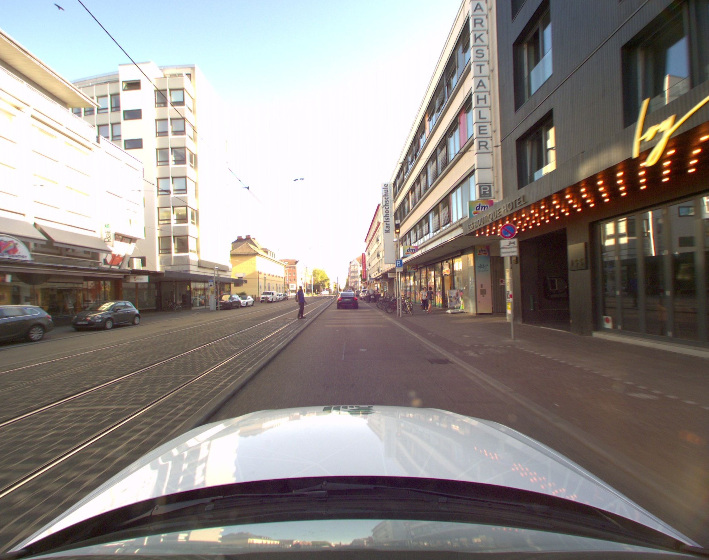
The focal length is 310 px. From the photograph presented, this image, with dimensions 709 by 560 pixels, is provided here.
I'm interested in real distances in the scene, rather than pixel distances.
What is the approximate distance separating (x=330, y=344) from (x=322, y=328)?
4020mm

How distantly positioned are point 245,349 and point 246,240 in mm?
70134

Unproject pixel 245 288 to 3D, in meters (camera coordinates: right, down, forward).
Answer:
(-20.46, 1.56, 57.04)

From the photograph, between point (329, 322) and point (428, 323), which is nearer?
point (428, 323)

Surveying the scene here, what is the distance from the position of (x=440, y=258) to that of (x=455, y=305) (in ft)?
13.6

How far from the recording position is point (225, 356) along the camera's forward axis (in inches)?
281

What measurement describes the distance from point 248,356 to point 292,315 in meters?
12.7

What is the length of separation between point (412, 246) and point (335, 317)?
44.8ft

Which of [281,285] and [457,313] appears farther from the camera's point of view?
[281,285]

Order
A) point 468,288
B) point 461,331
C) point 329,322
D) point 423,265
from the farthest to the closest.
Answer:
point 423,265 → point 468,288 → point 329,322 → point 461,331

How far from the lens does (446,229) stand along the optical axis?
18885 millimetres

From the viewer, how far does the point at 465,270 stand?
1631 centimetres

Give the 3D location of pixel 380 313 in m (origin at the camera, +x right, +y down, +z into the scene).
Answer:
(1.79, 2.22, 20.90)

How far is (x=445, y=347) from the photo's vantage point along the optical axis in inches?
319

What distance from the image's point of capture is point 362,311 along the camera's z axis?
2318 cm

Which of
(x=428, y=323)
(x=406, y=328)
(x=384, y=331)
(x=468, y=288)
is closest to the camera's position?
(x=384, y=331)

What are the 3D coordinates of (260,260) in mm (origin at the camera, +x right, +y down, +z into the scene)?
(-18527, -3887, 60299)

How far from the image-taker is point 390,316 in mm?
17649

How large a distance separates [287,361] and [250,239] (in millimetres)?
71545

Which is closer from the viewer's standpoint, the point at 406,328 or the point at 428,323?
the point at 406,328

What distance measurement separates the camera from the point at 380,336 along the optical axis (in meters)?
10.4

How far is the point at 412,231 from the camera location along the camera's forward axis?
28.8m

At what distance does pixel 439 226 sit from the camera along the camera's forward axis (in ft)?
68.1
